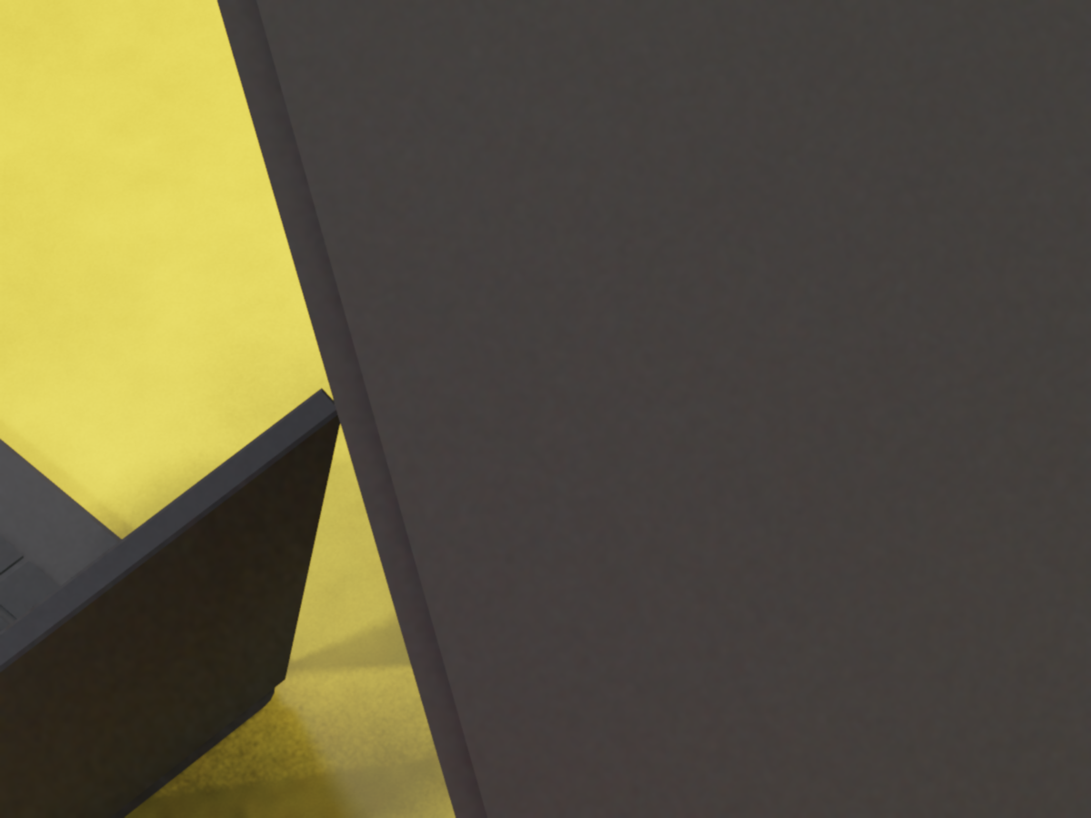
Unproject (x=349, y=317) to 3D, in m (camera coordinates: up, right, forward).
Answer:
(0.014, -0.030, 0.641)

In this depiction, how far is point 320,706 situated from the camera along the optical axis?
3.962ft

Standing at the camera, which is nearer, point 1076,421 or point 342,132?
point 342,132

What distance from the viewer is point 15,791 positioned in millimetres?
1088

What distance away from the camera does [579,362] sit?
0.650m

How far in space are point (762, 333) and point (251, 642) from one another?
1.696 feet

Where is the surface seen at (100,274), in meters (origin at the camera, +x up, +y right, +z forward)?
(0.043, -0.142, 1.340)

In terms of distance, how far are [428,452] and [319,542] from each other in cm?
58.8

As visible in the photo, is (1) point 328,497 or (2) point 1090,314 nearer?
(2) point 1090,314

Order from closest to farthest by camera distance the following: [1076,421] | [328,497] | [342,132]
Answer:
[342,132]
[1076,421]
[328,497]

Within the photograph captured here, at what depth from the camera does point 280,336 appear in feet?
4.295

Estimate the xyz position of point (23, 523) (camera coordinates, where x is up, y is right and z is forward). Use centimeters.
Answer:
(-3.4, -15.7, 125.7)

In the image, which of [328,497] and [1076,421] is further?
[328,497]

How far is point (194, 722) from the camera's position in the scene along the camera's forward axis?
3.832ft

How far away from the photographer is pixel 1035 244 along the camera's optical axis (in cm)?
63.4

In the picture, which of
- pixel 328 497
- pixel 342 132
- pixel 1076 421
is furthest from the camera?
pixel 328 497

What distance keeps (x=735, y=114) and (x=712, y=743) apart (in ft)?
0.490

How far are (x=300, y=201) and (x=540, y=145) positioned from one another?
0.126 feet

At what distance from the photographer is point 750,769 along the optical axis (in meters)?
0.728

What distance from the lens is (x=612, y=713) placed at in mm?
715

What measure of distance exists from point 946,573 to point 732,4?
0.133 meters

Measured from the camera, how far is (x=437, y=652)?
70.7 cm

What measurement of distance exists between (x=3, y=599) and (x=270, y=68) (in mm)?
650
